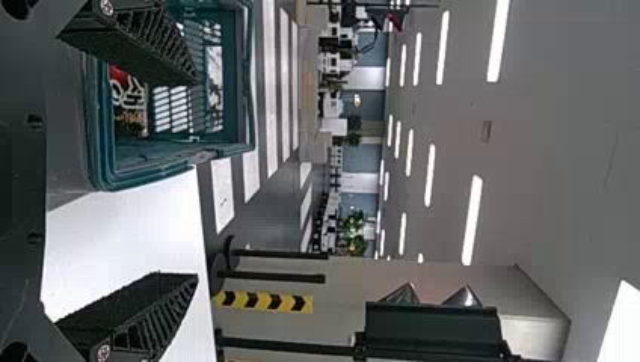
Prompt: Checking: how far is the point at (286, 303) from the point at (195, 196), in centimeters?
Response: Around 215 centimeters, point to point.

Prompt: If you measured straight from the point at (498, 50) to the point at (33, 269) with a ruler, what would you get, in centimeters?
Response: Roughly 439 centimeters.

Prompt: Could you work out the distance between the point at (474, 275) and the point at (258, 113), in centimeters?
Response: Around 273 centimeters, point to point.

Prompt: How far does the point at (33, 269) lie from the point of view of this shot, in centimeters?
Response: It's roughly 12 centimeters from the lens.

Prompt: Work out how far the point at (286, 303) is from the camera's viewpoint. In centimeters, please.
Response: 257 centimeters from the camera.

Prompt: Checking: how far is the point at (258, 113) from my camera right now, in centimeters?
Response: It's roughly 367 centimeters from the lens.

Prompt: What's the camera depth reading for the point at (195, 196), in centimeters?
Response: Estimated at 65 centimeters.

